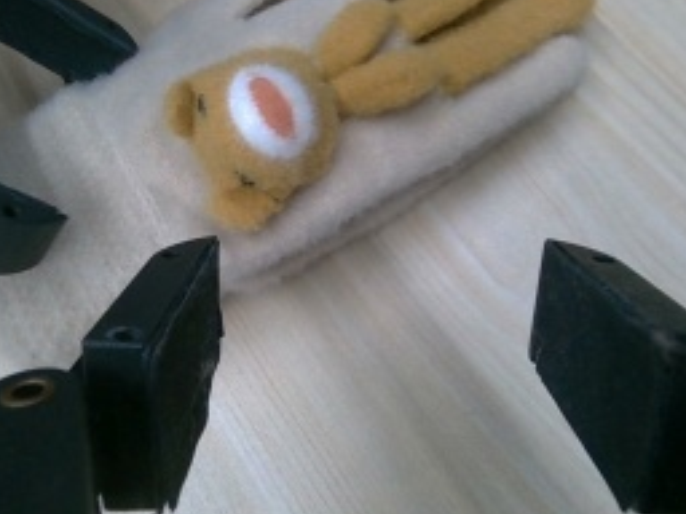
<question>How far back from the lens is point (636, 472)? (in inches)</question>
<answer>3.0 inches</answer>
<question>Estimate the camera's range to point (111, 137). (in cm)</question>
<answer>16.6 centimetres</answer>
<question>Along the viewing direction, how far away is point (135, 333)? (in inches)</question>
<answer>2.7 inches</answer>
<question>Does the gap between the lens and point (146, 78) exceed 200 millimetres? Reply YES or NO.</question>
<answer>NO</answer>
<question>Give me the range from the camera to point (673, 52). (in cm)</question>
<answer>18.9 centimetres</answer>
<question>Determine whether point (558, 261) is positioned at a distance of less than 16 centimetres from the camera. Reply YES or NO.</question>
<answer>YES</answer>
